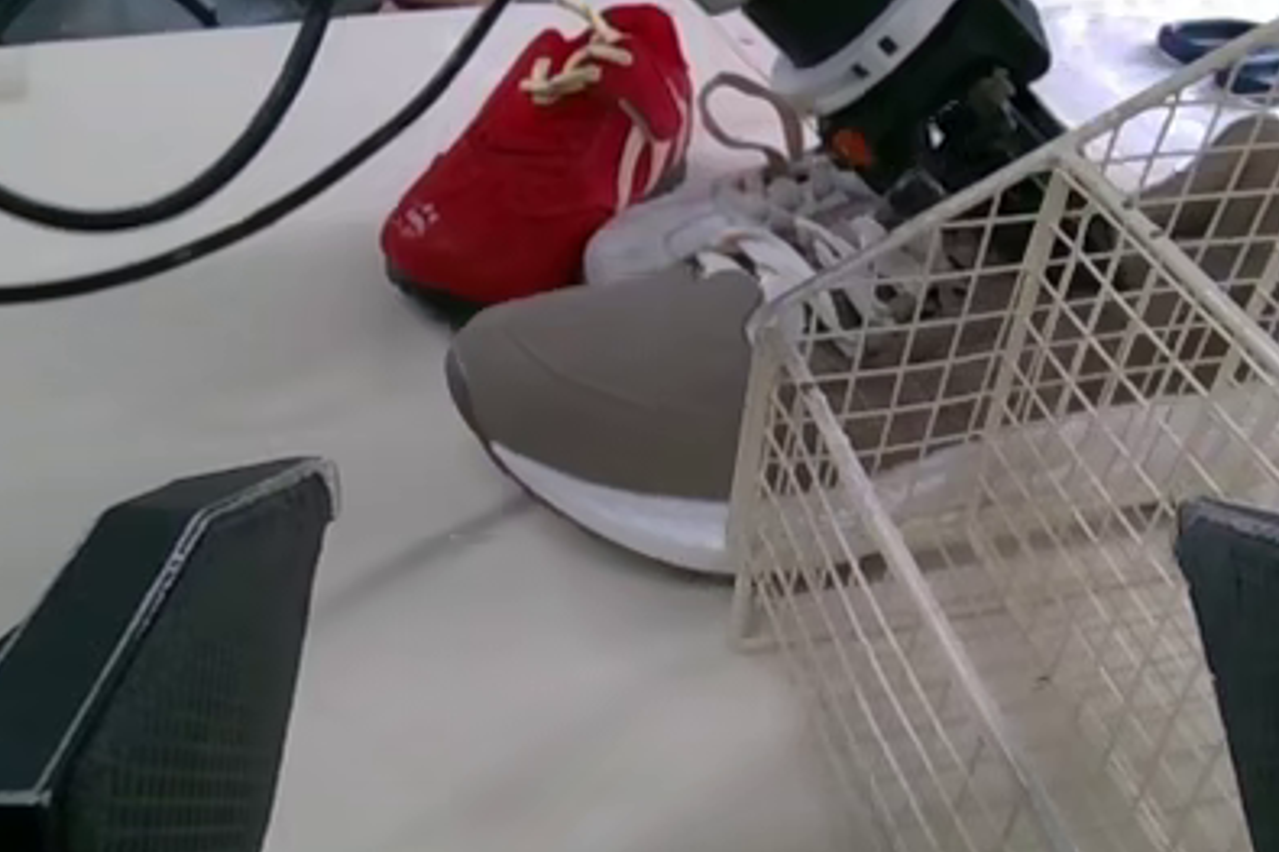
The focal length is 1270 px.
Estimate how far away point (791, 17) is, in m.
0.328
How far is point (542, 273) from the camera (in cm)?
41.9
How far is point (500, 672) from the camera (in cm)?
31.3
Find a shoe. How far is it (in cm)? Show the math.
Position in the image: (581, 134)
Opposite edges: (486, 104), (605, 223)
Size in pixels = √((605 - 486)² + (223 - 104)²) = 168 px
Actual size ≈ 6.0 cm
Distance = focal length × actual size / size in pixels = 1270 × 6.0 / 168 = 45.4 cm
